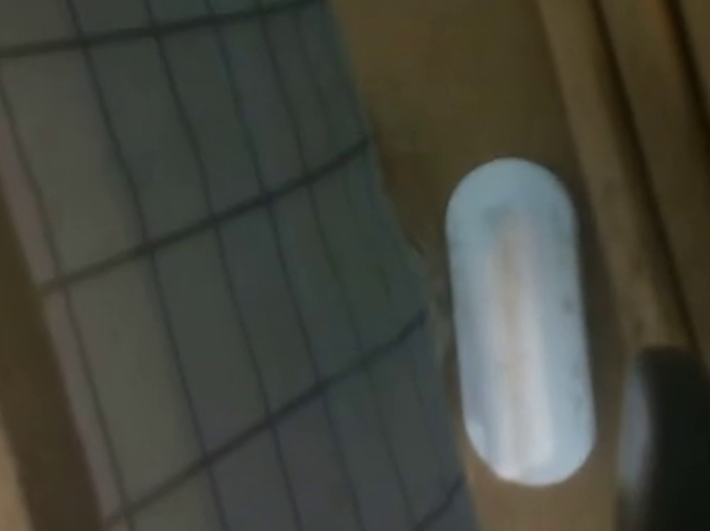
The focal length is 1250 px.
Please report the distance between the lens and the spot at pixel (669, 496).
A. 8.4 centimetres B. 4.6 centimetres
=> A
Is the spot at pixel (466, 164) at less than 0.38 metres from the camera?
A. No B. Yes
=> B
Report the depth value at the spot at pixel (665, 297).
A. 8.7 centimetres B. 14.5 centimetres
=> B
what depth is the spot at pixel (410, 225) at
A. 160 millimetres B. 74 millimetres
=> A
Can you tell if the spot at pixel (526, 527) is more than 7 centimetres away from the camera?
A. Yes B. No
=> A
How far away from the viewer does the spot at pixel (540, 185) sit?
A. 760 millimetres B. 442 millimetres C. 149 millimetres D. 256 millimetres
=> C
